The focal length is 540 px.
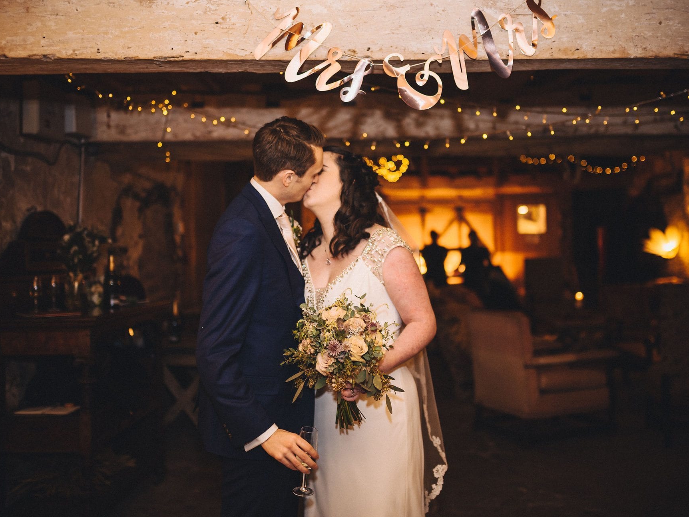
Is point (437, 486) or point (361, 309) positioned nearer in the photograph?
point (361, 309)

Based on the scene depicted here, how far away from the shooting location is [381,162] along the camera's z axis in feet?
21.0

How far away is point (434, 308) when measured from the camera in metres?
6.48

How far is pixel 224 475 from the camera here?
6.18 ft

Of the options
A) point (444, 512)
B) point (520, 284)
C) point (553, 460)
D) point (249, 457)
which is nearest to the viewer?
point (249, 457)

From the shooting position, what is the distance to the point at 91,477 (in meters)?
2.96

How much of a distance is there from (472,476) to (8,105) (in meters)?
3.80

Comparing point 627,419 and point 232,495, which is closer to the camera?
point 232,495

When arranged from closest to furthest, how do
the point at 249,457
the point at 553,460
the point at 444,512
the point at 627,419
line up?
the point at 249,457 → the point at 444,512 → the point at 553,460 → the point at 627,419

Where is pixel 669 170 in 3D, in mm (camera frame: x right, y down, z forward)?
(4778, -1288, 7790)

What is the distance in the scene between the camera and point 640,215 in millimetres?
9072

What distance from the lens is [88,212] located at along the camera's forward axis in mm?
4408

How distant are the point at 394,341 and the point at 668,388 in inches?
128

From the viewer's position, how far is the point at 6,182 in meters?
3.31

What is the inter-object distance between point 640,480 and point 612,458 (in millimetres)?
408

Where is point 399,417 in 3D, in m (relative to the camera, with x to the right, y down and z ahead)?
(0.22, 0.63, 2.14)

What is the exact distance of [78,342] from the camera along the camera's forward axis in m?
2.88

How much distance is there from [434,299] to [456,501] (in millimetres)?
3772

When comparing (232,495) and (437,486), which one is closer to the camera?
(232,495)

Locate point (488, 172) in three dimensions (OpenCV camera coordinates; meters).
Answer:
(2.86, -1.71, 10.65)

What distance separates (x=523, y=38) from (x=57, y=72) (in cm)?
203

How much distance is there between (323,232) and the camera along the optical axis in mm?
2437

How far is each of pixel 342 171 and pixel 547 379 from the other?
2753 millimetres
